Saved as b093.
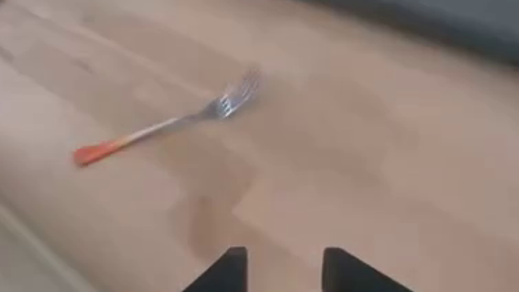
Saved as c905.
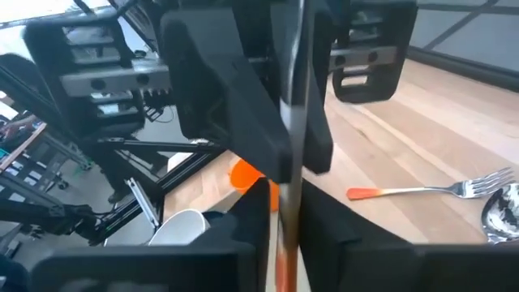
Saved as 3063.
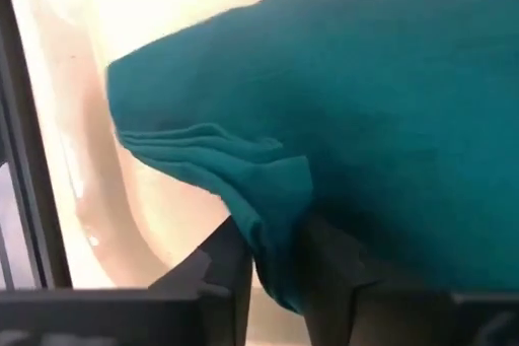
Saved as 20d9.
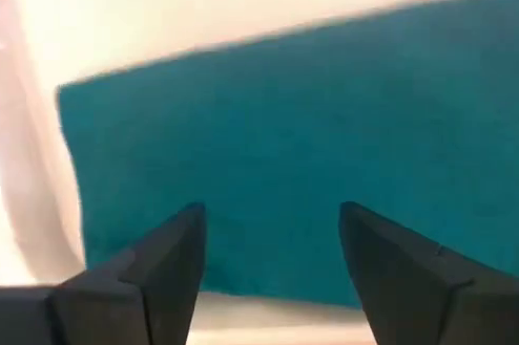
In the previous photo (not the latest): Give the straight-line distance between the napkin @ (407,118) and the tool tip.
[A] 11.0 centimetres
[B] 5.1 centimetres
B

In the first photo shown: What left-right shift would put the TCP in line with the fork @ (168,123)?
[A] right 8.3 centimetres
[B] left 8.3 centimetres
B

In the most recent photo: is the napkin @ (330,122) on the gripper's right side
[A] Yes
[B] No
A

